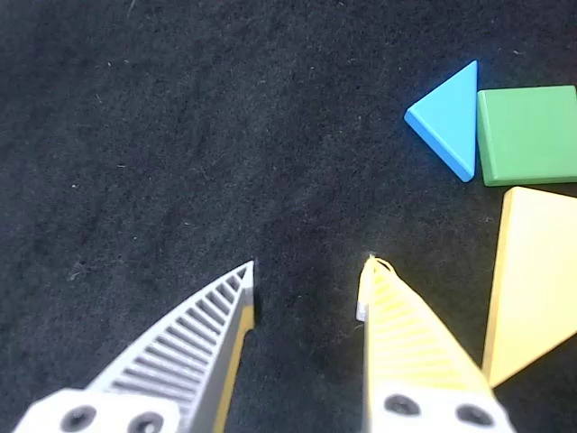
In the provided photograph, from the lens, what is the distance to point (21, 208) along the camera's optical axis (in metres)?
0.161

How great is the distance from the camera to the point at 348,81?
0.163 meters

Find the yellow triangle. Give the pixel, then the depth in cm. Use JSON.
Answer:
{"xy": [531, 279], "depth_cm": 13.5}

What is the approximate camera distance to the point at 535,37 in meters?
0.163

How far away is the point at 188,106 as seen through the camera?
16.5cm

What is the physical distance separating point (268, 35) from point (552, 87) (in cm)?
10.9

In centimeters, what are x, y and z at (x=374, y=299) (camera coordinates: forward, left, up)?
(11.6, -2.7, -2.5)

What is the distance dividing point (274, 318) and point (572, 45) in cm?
15.8

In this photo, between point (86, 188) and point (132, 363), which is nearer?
point (132, 363)

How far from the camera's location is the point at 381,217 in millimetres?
149

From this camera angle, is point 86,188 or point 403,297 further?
point 86,188

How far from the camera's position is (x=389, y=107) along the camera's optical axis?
0.158 meters

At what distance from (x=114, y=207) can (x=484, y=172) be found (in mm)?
137

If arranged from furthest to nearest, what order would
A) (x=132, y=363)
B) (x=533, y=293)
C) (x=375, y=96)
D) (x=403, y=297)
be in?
(x=375, y=96) → (x=533, y=293) → (x=403, y=297) → (x=132, y=363)

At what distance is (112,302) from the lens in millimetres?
150

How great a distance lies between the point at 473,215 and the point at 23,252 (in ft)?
0.551

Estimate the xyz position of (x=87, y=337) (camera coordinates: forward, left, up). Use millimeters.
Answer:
(148, 69, -45)

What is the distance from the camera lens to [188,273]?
150mm
